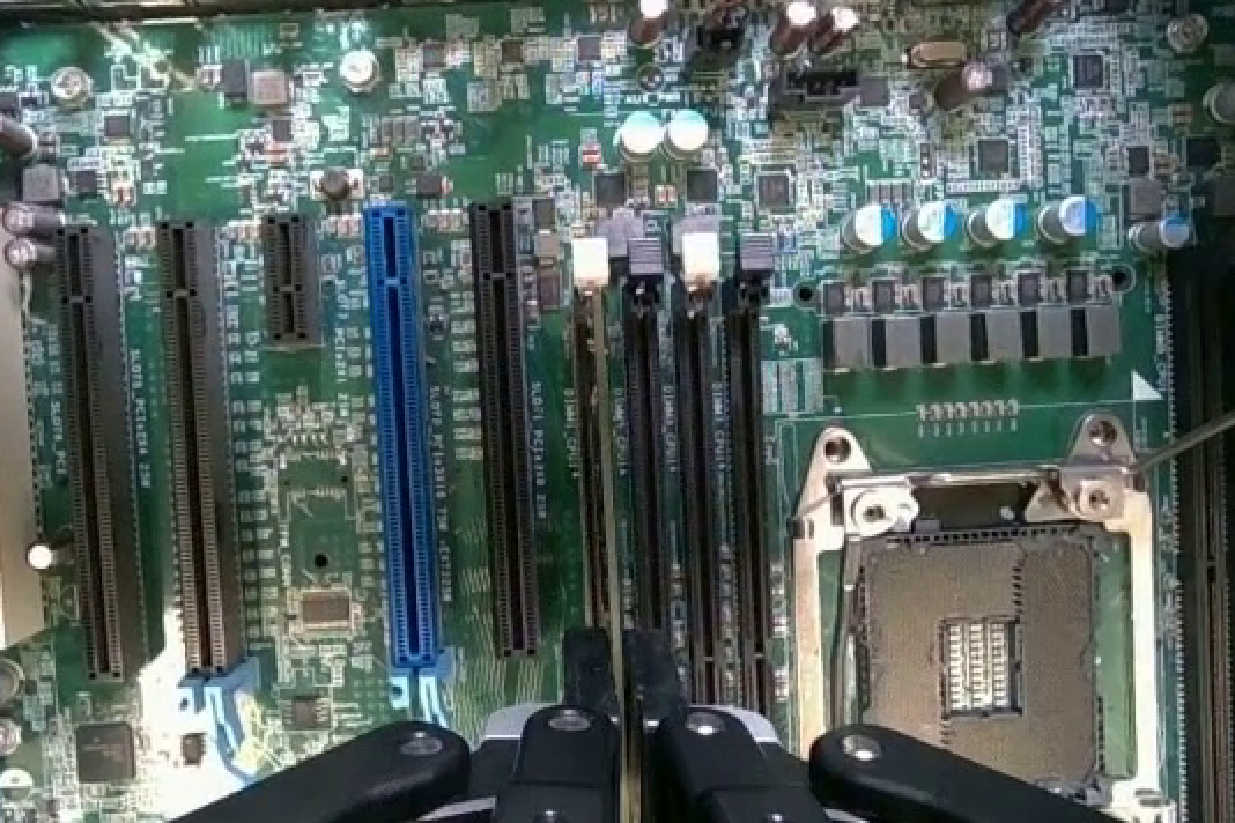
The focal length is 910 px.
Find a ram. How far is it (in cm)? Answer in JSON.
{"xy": [593, 472], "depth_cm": 18.8}
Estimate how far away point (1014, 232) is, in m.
0.182
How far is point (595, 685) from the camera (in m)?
0.135
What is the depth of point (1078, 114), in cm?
18.8
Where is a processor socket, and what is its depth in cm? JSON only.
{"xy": [986, 646], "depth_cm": 19.0}
